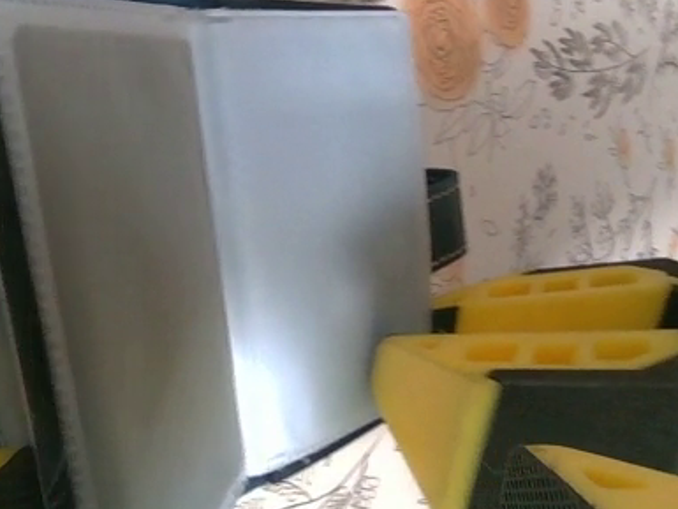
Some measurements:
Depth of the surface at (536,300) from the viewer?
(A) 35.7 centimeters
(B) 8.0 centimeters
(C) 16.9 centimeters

C

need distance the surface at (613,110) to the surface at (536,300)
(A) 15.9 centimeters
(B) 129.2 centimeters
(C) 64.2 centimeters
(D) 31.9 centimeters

A

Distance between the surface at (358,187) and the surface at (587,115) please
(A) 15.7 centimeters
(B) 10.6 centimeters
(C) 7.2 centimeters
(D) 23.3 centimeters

A

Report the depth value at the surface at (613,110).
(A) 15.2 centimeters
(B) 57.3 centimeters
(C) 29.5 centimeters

C

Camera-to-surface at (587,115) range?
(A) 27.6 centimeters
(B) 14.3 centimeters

A

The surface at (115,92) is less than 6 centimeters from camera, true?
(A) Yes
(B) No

B

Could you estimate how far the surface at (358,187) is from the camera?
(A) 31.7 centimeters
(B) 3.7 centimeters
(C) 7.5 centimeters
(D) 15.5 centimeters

D

